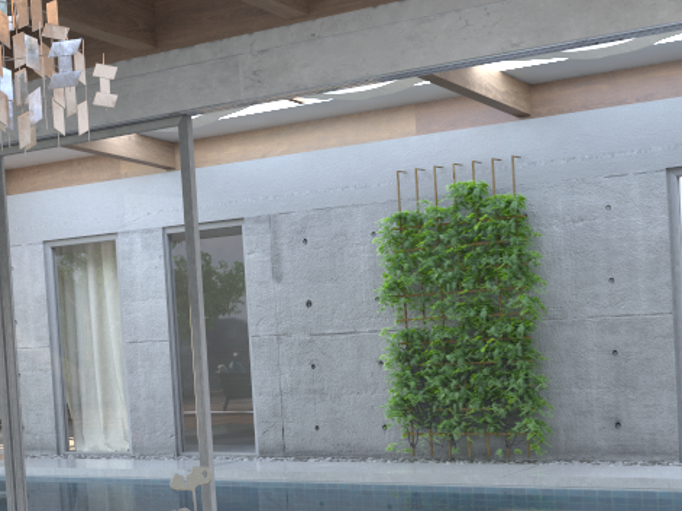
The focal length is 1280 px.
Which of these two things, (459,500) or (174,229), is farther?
(459,500)

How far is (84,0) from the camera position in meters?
7.76

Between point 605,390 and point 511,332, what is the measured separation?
39.8 inches

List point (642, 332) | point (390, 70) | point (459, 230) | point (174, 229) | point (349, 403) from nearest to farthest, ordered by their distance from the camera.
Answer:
point (390, 70)
point (174, 229)
point (642, 332)
point (459, 230)
point (349, 403)

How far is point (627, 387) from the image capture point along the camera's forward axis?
35.9ft

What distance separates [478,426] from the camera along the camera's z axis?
11541mm

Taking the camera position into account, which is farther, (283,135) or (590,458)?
(283,135)

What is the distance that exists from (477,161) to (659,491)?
3.59 metres

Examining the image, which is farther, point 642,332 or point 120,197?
point 642,332

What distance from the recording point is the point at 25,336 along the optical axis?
9.17m

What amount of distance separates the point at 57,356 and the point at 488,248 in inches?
167

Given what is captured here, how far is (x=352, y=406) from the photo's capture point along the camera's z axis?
1255 centimetres

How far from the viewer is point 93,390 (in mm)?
8784

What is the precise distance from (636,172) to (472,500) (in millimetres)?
3218

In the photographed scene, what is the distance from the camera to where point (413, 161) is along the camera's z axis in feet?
40.0

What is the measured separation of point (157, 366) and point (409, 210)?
4.15 metres

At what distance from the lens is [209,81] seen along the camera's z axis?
8032 millimetres

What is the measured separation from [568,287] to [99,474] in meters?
4.60

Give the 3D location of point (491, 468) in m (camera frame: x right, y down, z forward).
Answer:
(1.31, 1.85, 11.05)

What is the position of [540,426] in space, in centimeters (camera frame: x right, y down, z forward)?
(176, 150, 1119)

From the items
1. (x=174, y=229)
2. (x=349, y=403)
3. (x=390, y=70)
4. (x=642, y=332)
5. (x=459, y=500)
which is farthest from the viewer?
(x=349, y=403)

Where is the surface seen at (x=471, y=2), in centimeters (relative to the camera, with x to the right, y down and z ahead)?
(70, -134, 699)

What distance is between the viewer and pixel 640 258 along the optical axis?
35.8ft
